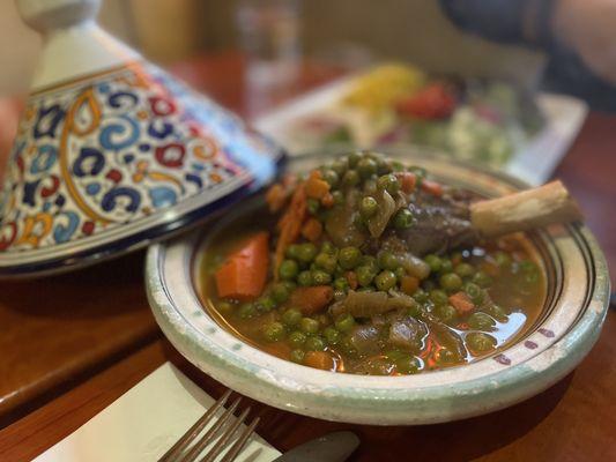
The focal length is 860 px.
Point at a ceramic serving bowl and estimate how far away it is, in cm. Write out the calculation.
Pixel: (409, 390)
Edges: (170, 338), (603, 318)
Size in pixels = √((603 − 170)² + (338 − 318)²) = 433 px
Actual size ≈ 22.4 cm
Depth = focal length × actual size / size in pixels = 860 × 22.4 / 433 = 44.5 cm
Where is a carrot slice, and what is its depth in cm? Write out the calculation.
Pixel: (290, 225)
Edges: (274, 278), (303, 185)
Size in pixels = √((303 − 274)² + (278 − 185)²) = 97 px
Actual size ≈ 6.1 cm
Depth = focal length × actual size / size in pixels = 860 × 6.1 / 97 = 54.1 cm
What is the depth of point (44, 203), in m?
0.54
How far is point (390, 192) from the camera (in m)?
0.51
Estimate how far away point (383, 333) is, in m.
0.48
